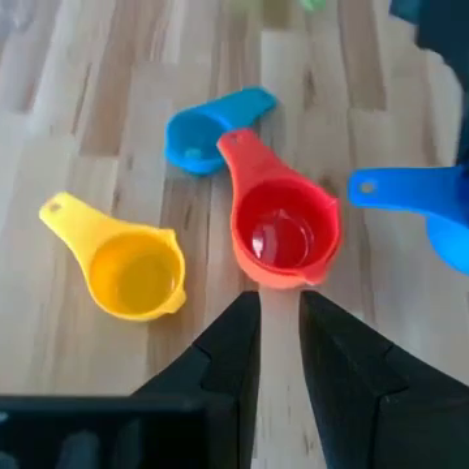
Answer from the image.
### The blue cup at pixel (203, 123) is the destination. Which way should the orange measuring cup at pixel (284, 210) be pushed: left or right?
left

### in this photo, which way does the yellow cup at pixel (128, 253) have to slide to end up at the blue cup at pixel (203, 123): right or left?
right

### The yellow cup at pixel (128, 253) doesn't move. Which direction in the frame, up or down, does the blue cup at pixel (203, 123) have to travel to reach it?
down

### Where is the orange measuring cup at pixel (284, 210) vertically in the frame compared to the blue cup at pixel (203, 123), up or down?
down

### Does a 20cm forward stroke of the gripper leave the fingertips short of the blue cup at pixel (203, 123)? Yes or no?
yes

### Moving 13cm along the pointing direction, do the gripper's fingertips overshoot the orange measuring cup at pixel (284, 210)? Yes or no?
no

